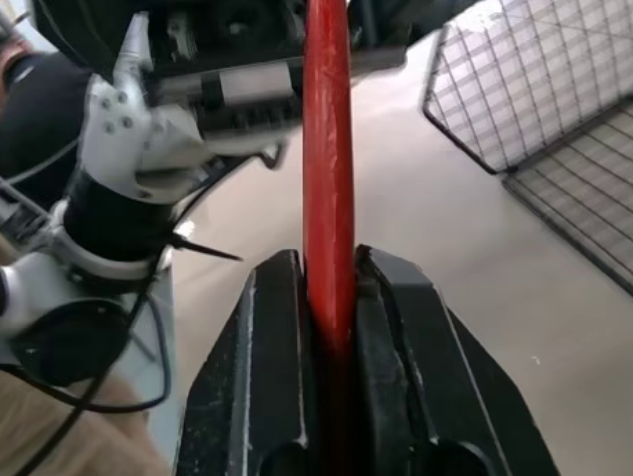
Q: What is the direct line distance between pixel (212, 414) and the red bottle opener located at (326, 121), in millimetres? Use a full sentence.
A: A string stretched from pixel (212, 414) to the red bottle opener located at (326, 121) would measure 46 mm.
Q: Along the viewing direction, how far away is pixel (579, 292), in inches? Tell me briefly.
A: The z-distance from the camera to pixel (579, 292) is 10.7 in.
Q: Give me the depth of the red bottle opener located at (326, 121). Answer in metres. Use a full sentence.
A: In this image, the depth of the red bottle opener located at (326, 121) is roughly 0.084 m.
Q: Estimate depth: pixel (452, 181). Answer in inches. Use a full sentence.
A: Relative to the camera, pixel (452, 181) sits at a depth of 15.2 in.
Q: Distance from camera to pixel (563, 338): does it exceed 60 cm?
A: No.
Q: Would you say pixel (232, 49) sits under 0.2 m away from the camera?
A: Yes.
